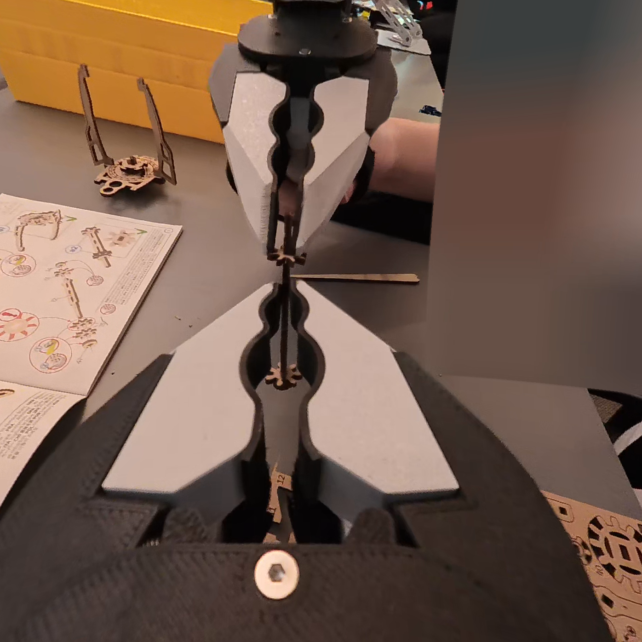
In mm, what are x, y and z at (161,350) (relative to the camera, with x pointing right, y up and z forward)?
(-93, -16, 203)

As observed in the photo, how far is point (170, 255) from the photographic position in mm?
259

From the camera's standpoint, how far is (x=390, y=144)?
27.0 cm

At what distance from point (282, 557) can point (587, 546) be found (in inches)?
7.47

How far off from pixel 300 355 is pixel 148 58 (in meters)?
0.38

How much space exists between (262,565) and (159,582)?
0.01 m

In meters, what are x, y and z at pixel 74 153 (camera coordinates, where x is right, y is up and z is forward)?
(-0.234, 0.158, 0.324)

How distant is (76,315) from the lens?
0.20 metres

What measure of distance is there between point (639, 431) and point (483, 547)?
0.35 metres

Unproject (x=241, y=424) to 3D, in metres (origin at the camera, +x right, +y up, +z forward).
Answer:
(-0.017, -0.021, 0.075)

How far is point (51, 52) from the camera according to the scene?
0.33 meters

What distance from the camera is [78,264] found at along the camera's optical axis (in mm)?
232

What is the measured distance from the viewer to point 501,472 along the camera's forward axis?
2.78 inches

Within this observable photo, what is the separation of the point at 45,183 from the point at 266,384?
26.6 centimetres

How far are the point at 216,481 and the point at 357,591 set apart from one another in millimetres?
30

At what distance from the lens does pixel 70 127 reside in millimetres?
357

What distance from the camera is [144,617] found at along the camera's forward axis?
45 millimetres

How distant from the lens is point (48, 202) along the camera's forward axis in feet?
0.88
